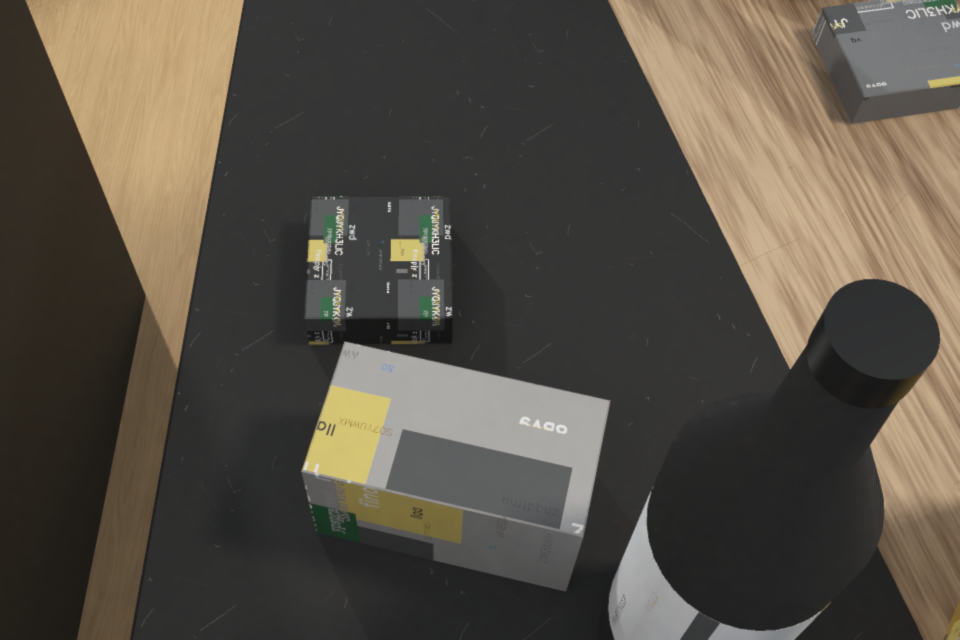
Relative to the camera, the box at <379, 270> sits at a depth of 63.4 centimetres.
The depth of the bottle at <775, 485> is 36.5 centimetres.
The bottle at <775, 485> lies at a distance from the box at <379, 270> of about 31.4 centimetres.
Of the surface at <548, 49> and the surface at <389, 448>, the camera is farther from the surface at <548, 49>.
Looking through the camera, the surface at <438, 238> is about 64.5 centimetres away.
